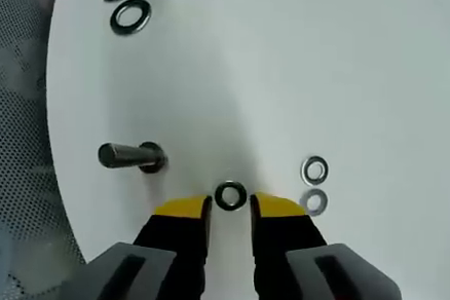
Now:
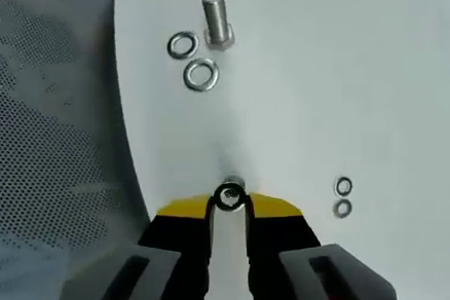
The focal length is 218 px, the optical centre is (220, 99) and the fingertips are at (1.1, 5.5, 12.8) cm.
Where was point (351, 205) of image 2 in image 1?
[326, 198]
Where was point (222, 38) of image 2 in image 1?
out of view
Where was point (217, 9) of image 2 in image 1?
out of view
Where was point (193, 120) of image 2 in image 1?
[114, 68]
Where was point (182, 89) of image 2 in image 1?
[108, 33]
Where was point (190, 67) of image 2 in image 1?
[121, 8]
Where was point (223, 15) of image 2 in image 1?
out of view
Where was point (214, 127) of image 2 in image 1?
[136, 76]
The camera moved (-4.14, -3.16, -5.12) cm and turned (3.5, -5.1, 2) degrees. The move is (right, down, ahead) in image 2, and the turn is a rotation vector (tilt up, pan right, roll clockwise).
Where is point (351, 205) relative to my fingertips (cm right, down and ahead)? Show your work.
Same point in image 1: (326, 198)
Lens distortion: too large to triangulate
Depth ≈ 16.5 cm
Right of the camera ≈ 12.7 cm
Down from the camera ≈ 10.4 cm
Offset = (right, down, depth) - fingertips = (12.7, 10.4, 16.5) - (1.1, 5.5, 12.8) = (11.6, 4.9, 3.7) cm
Is that point where the fingertips would close? no
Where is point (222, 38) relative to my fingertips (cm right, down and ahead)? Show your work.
Same point in image 1: out of view, so can't triangulate
Depth ≈ 21.4 cm
Right of the camera = (x - centre x) × depth / focal length = (222 - 220) × 21.4 / 218 = 0.2 cm
Down from the camera = (y - centre y) × depth / focal length = (38 - 99) × 21.4 / 218 = -6.0 cm
Offset = (right, down, depth) - fingertips = (0.2, -6.0, 21.4) - (1.1, 5.5, 12.8) = (-0.9, -11.5, 8.6) cm
Is that point where the fingertips would close? no
